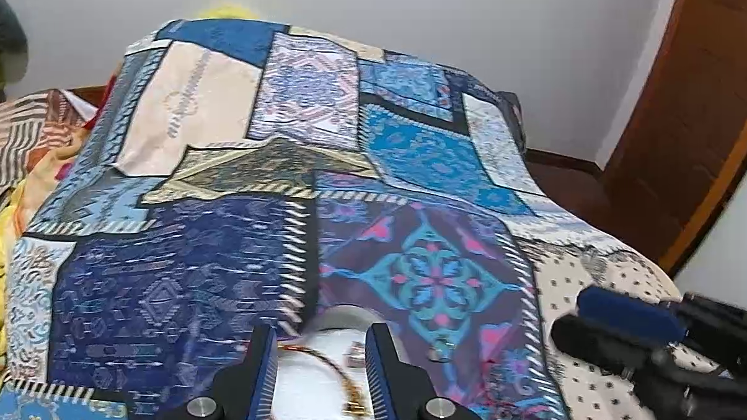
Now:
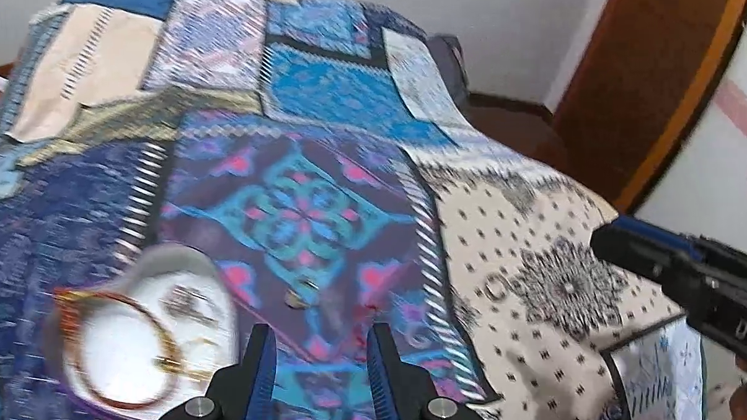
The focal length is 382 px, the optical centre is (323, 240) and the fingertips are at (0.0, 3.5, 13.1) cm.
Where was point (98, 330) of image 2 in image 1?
[286, 379]
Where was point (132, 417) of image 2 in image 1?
out of view
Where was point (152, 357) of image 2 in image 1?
[339, 403]
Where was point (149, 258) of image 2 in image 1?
[324, 315]
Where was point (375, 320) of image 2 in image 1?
[492, 372]
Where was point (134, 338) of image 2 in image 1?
[320, 386]
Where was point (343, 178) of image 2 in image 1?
[464, 248]
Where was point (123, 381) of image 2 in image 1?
out of view
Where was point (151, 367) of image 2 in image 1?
[338, 411]
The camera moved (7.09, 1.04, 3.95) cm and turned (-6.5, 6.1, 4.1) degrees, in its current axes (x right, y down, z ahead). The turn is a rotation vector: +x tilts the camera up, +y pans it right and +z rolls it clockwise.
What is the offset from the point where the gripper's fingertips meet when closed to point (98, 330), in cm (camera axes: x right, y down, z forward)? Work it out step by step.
Same point in image 1: (286, 379)
Lens distortion: too large to triangulate
Depth ≈ 15.5 cm
Right of the camera ≈ -10.7 cm
Down from the camera ≈ 4.3 cm
Offset = (right, down, depth) - fingertips = (-10.7, 4.3, 15.5) - (0.0, 3.5, 13.1) = (-10.7, 0.8, 2.4) cm
Is that point where the fingertips would close? no
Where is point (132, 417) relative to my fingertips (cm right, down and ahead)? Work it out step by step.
Same point in image 1: out of view, so can't triangulate
Depth ≈ 13.7 cm
Right of the camera ≈ -8.2 cm
Down from the camera ≈ 7.7 cm
Offset = (right, down, depth) - fingertips = (-8.2, 7.7, 13.7) - (0.0, 3.5, 13.1) = (-8.2, 4.2, 0.6) cm
Is that point where the fingertips would close? no
